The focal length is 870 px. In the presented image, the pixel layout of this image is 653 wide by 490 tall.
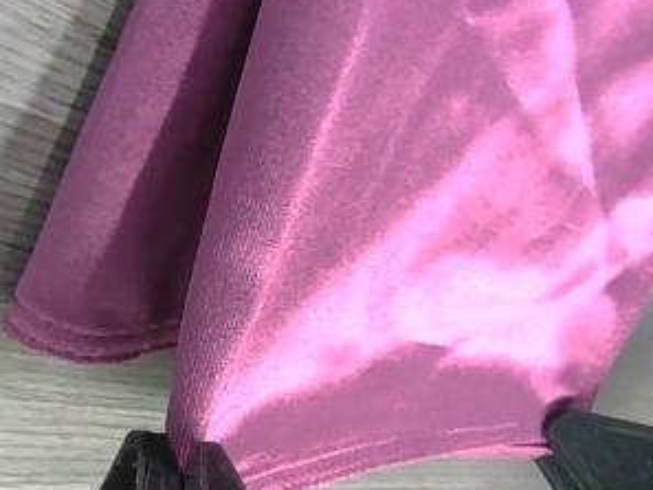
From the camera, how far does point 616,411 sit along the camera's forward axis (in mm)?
397

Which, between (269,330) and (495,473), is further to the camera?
(495,473)

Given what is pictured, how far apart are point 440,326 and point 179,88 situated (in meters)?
0.115

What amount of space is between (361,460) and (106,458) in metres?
0.080

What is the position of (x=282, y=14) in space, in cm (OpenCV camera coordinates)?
(-0.7, -3.5, 13.7)

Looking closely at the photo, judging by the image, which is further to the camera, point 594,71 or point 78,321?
point 594,71

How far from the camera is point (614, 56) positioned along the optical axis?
0.226 m

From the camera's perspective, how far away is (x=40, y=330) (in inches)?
5.69

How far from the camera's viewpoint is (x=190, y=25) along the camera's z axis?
0.438 feet

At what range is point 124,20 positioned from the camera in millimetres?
133

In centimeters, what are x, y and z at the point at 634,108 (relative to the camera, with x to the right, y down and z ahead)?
(8.0, -3.5, 24.7)

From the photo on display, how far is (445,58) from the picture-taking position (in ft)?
0.582

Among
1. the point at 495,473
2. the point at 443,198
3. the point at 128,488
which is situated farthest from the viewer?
the point at 495,473

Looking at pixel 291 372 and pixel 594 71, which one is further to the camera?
pixel 594 71

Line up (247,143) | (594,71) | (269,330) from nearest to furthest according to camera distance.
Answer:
1. (247,143)
2. (269,330)
3. (594,71)

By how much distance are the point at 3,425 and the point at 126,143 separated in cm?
6.1

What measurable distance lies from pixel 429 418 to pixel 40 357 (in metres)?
0.130

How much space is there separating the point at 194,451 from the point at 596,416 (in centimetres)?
21.5

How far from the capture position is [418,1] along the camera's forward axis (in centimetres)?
16.2

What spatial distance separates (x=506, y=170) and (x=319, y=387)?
0.068 metres

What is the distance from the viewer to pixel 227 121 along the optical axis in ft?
0.477

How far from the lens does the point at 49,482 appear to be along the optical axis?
172 mm

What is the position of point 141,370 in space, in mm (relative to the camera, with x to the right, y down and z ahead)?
(-38, 26, 174)
